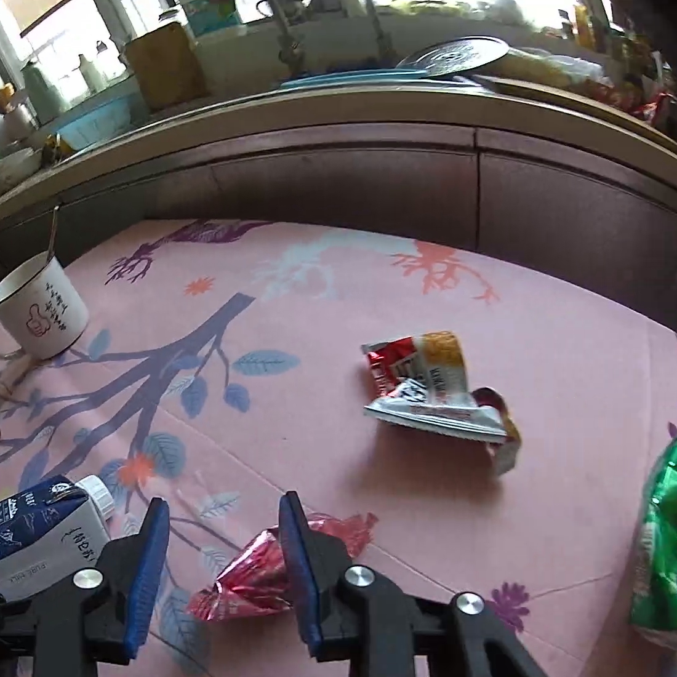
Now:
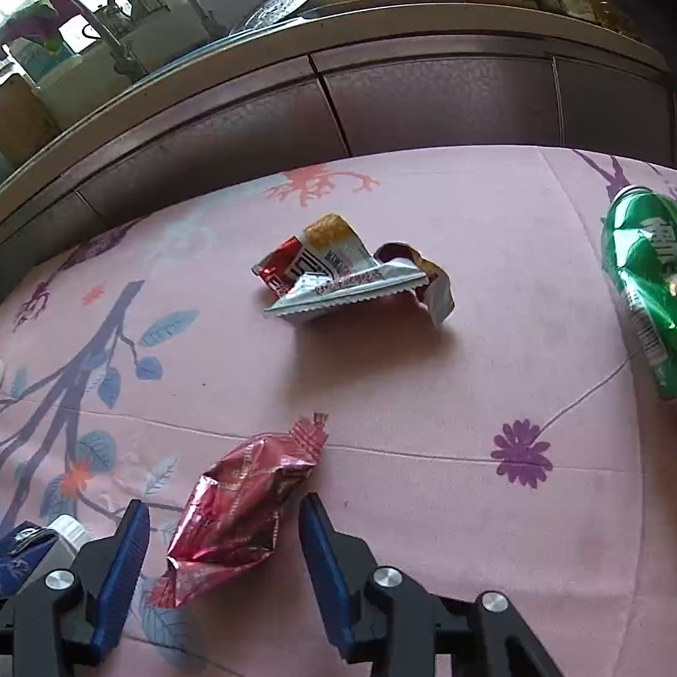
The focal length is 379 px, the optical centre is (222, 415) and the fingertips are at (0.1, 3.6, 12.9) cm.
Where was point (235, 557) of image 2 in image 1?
[262, 600]
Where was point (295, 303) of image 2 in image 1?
[392, 412]
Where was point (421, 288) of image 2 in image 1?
[496, 444]
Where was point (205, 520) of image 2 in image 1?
[253, 565]
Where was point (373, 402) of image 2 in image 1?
[419, 522]
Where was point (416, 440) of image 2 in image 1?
[437, 568]
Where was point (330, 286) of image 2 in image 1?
[426, 408]
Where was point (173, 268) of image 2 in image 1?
[285, 299]
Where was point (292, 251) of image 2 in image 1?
[404, 351]
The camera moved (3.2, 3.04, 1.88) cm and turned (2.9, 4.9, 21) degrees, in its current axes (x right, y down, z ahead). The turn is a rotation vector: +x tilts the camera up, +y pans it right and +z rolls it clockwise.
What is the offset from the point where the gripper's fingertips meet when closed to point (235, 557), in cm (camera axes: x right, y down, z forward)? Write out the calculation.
Same point in image 1: (262, 600)
Lens distortion: too large to triangulate
Depth ≈ 11.5 cm
Right of the camera ≈ 0.4 cm
Down from the camera ≈ 4.6 cm
Offset = (right, down, depth) - fingertips = (0.4, 4.6, 11.5) - (0.1, 3.6, 12.9) = (0.3, 1.0, -1.4) cm
Would the fingertips close on that exact spot? yes
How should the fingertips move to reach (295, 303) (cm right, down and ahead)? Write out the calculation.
Same point in image 1: (392, 412)
Lens distortion: small
Corrected for the turn = (392, 412) rotated by (-2.9, -4.9, -21) degrees = (346, 378)
Parallax in y = 378 - 303 = 75 px
Pixels from centre = 378 - 415 = -37 px
Depth = (focal length · move down - pixels from centre · move ahead) / parallax = (379 · 3.04 - (-37) · 1.88) / 75 = (1152.16 - (-69.56)) / 75 = 1221.72 / 75 = 16.3 cm
Right of the camera ≈ 3.3 cm
Down from the camera ≈ -5.0 cm
Offset = (right, down, depth) - fingertips = (3.3, -5.0, 16.3) - (0.1, 3.6, 12.9) = (3.2, -8.6, 3.4) cm
Would the fingertips close on that exact spot? no
